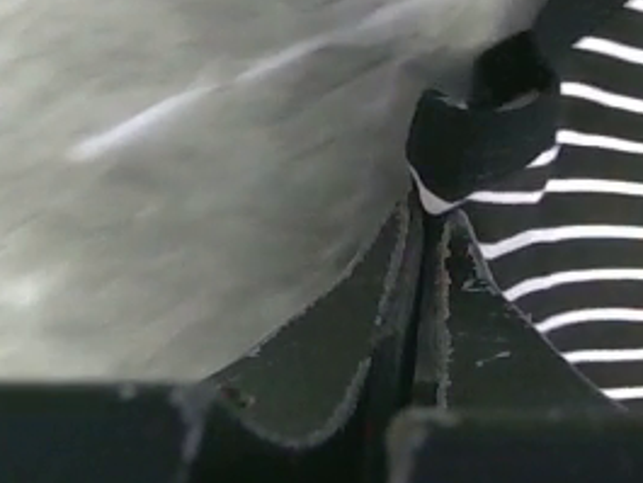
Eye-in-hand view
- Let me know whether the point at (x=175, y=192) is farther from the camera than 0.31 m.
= no
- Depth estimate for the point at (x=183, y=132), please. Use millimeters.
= 164
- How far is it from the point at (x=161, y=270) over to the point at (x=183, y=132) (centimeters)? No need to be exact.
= 3
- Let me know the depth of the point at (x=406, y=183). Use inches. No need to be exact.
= 7
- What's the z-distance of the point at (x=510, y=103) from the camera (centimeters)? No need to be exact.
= 17
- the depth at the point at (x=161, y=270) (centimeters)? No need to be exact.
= 18
